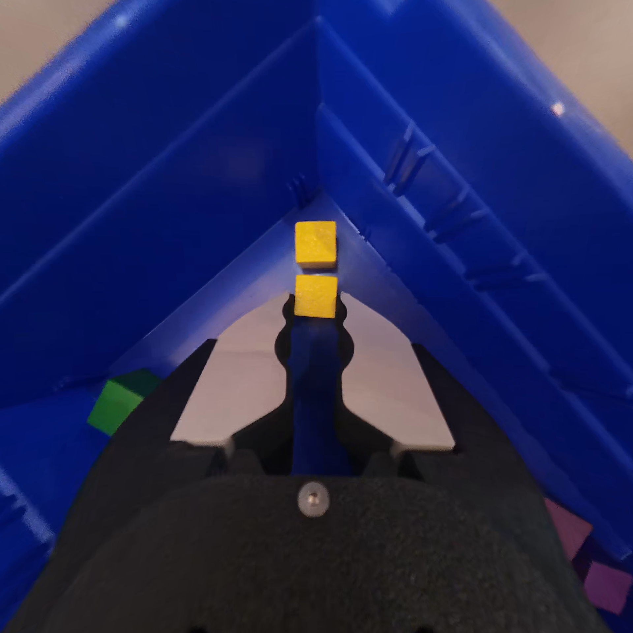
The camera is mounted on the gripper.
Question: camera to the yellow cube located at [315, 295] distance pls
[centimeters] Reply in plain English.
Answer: The camera sees the yellow cube located at [315, 295] at a depth of 12.8 centimeters.

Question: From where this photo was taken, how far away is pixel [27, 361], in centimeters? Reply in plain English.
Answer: From where the picture was taken, pixel [27, 361] is about 10.8 centimeters away.

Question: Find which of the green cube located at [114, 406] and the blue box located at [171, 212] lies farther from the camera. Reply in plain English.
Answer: Measured from the camera, the farther of the green cube located at [114, 406] and the blue box located at [171, 212] is the green cube.

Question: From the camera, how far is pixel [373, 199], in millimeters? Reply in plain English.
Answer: From the lens, pixel [373, 199] is about 114 millimeters away.

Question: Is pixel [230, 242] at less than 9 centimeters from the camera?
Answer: nope

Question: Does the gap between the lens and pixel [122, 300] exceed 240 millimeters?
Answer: nope

